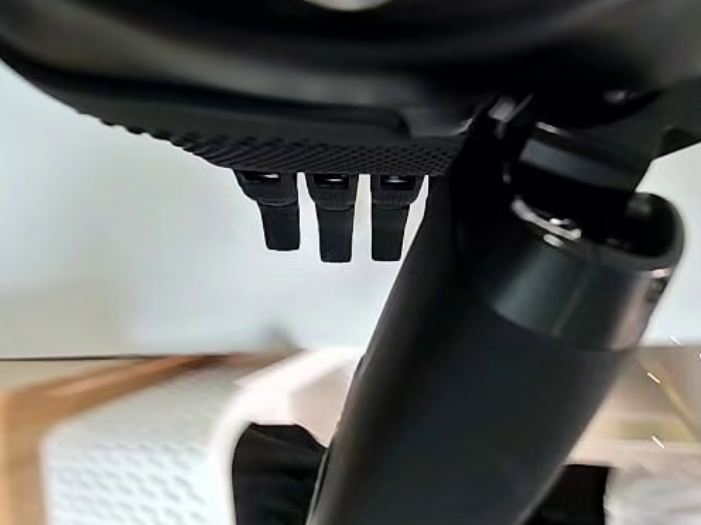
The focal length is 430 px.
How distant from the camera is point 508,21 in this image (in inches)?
1.73

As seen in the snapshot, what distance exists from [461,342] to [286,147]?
0.149ft

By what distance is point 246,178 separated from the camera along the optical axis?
0.127 meters

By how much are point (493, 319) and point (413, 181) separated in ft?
0.228

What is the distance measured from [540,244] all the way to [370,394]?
35mm

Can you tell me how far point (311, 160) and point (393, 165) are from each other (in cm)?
1.7

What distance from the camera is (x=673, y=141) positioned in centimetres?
6.3

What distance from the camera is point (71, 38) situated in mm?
50

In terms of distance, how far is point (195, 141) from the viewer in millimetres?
73

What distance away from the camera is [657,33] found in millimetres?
45

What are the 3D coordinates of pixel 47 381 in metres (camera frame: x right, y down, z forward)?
(-0.165, 0.065, 0.245)

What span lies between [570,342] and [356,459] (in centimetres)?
4.0

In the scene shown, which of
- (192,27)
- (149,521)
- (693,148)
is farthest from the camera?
(149,521)

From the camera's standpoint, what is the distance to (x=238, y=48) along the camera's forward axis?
49mm

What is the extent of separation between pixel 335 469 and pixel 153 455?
0.166 meters

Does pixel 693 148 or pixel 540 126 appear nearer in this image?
pixel 540 126

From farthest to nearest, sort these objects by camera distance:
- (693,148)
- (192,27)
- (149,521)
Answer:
(149,521), (693,148), (192,27)

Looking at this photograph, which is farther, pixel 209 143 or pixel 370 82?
pixel 209 143

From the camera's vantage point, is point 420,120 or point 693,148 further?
point 693,148

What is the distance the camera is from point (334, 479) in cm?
7.8

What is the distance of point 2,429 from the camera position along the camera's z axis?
221 mm

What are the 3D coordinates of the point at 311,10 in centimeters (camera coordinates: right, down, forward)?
(-0.4, -2.7, 4.6)

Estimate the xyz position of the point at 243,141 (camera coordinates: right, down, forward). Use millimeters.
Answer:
(-18, -20, 72)
